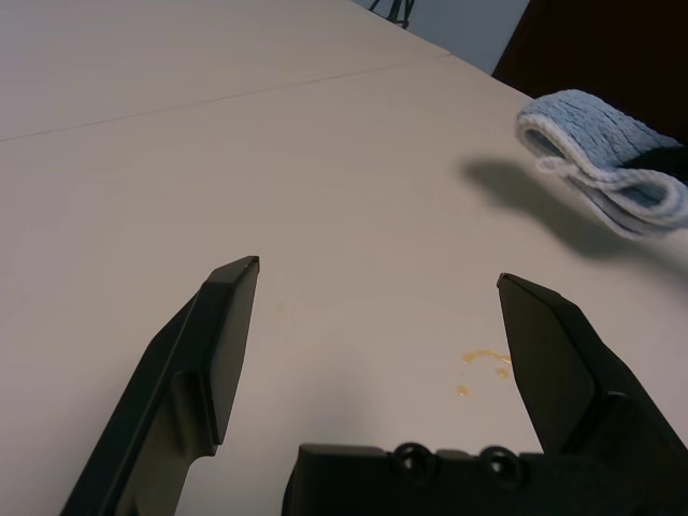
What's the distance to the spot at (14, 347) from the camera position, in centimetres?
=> 19.3
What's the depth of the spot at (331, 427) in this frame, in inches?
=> 8.3
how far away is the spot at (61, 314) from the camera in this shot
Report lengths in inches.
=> 8.3
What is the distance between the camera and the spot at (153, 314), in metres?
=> 0.226
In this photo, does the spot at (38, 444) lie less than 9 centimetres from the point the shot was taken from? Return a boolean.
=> False
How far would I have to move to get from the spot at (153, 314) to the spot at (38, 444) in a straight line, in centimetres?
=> 7.5
